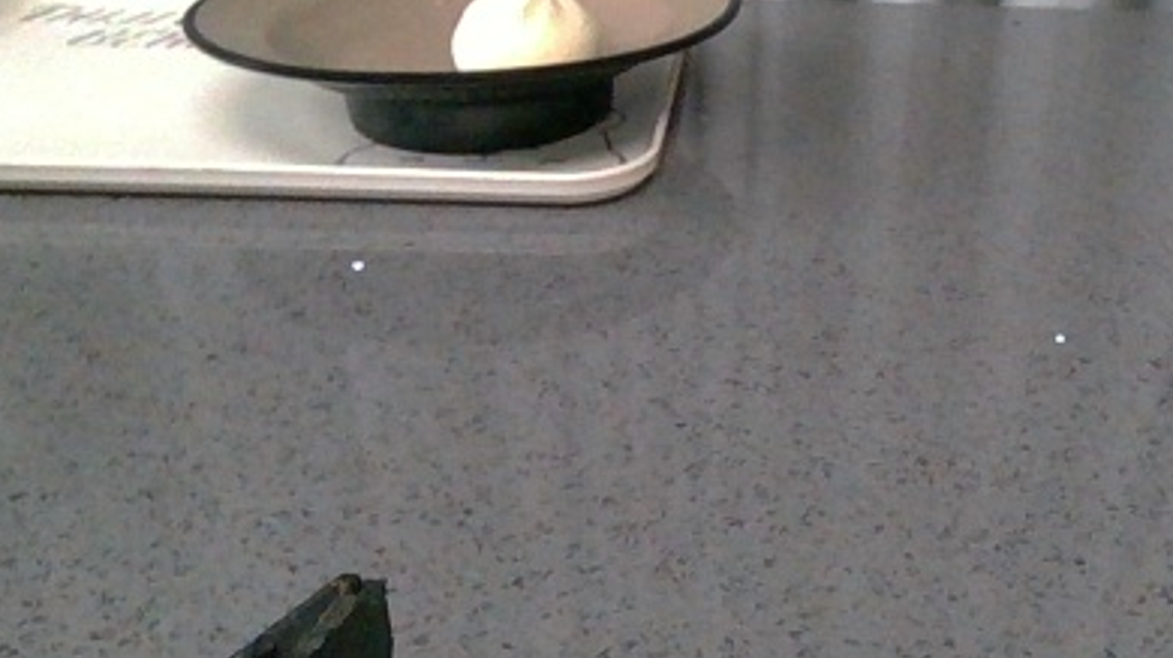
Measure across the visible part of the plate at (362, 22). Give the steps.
True span ~ 18.5 cm
Edge pixels: (193, 45), (693, 45)
Apparent span = 693 - 193 = 500 px
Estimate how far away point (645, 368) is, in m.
0.35
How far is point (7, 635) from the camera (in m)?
0.25
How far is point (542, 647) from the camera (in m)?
0.25
